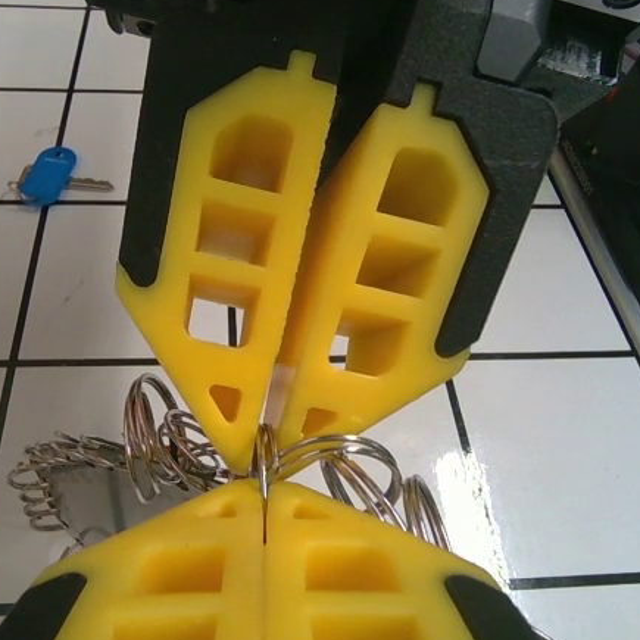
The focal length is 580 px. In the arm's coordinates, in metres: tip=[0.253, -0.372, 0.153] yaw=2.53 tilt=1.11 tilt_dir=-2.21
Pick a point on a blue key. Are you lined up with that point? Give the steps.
Blue key: at (46, 178)
Where the gripper would land if lowered vertically: (240, 634)
Error right in the image ≈ -0.112 m
Error up in the image ≈ 0.217 m
Image right, in the arm's axes = (cos(yaw), sin(yaw)) = (cos(2.53), sin(2.53)) = (-0.819, 0.574)
Image up, in the arm's axes = (-sin(yaw), cos(yaw)) = (-0.574, -0.819)
Move = error right × image right + error up × image up = -0.112 × (-0.819, 0.574) + 0.217 × (-0.574, -0.819) = (-0.033, -0.242) m
Target = tip + move = (0.253, -0.372) + (-0.033, -0.242) = (0.220, -0.614) m
Length of the move = √((-0.033)² + (-0.242)²) = 0.244 m
Lined up (within 0.02 m)? 0.244 ≥ 0.02, so no
